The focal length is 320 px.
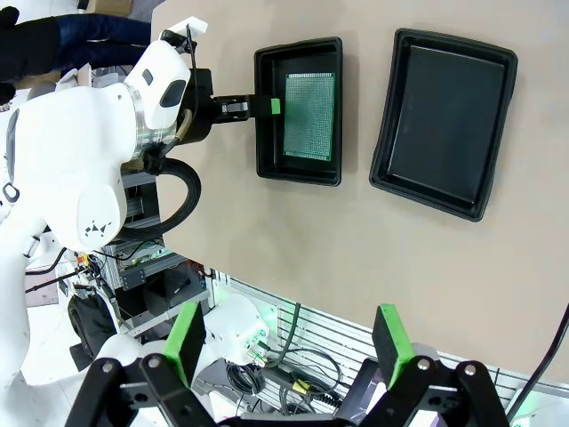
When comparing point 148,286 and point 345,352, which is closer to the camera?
point 345,352

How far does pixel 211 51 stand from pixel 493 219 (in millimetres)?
520

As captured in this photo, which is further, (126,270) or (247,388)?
(126,270)

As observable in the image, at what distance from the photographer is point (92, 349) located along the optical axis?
1488 millimetres

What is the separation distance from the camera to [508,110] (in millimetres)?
270

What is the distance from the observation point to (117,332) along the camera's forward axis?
1553 mm

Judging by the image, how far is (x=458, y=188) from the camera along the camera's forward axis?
0.329 metres

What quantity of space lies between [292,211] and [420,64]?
0.924 ft

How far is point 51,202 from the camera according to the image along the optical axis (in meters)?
0.236

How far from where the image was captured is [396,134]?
35.8cm

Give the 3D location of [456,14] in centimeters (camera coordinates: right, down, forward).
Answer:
(19.7, -23.7, 26.9)

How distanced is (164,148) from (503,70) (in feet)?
1.234

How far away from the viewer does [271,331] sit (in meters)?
0.788

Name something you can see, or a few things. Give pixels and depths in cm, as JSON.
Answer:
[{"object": "green BCB", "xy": [310, 116], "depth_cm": 42.6}]

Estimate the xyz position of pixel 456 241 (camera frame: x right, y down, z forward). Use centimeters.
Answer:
(20.9, 2.3, 34.7)

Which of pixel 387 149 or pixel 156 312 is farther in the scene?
pixel 156 312

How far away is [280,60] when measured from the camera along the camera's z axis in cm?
42.7

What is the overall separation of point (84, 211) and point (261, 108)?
0.797 ft
